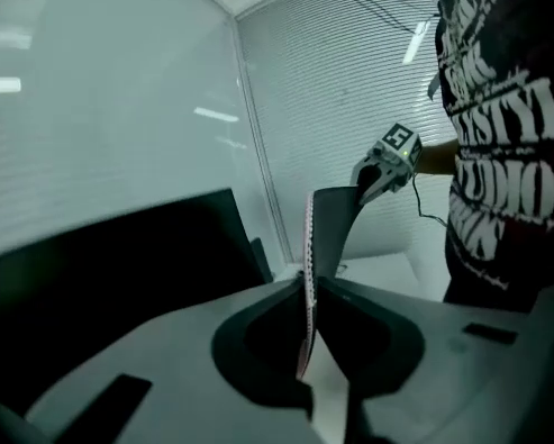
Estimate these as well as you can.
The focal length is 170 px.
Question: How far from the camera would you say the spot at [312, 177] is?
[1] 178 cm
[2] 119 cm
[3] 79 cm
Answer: 3

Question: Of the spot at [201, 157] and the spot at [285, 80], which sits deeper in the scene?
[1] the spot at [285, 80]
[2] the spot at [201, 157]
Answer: 1

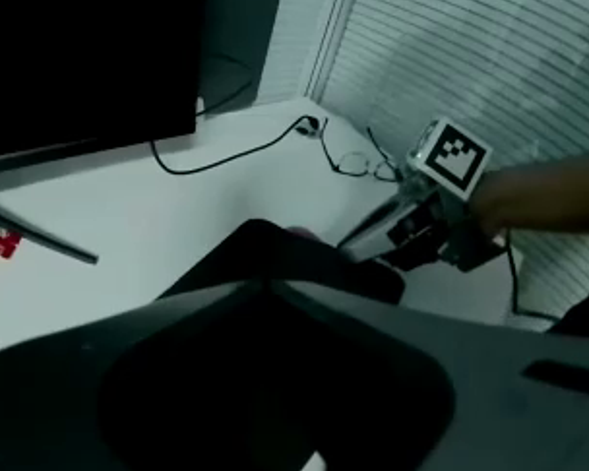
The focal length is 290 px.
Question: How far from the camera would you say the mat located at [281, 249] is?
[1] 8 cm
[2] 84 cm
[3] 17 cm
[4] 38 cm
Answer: 4

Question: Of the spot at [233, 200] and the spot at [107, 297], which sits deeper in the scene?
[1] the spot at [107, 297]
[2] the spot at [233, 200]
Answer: 2

